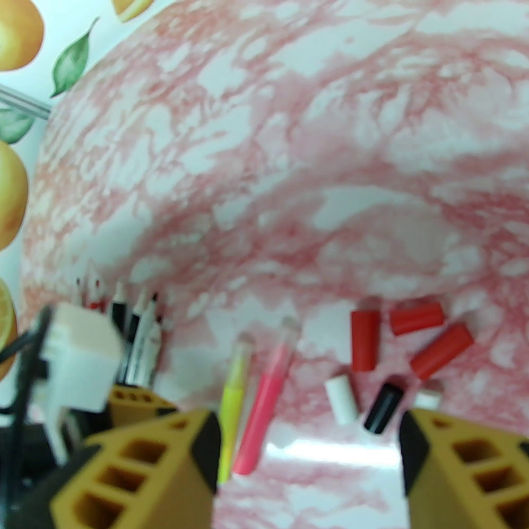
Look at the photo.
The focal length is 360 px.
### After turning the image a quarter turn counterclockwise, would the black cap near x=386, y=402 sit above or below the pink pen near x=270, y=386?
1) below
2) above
2) above

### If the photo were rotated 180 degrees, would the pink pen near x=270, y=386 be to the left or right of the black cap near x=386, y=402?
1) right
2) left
1) right

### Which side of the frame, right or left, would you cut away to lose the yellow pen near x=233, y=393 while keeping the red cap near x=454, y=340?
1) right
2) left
2) left

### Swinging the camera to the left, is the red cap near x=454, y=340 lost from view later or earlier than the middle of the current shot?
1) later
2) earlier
2) earlier

